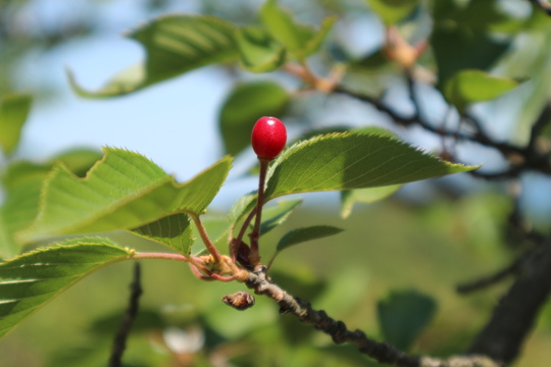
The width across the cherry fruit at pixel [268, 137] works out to 0.4 inches.
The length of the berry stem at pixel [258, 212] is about 1.2 inches.
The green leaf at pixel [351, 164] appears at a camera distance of 9.7 inches.
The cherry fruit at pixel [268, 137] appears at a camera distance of 9.3 inches.
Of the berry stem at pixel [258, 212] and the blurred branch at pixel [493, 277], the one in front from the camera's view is the berry stem.
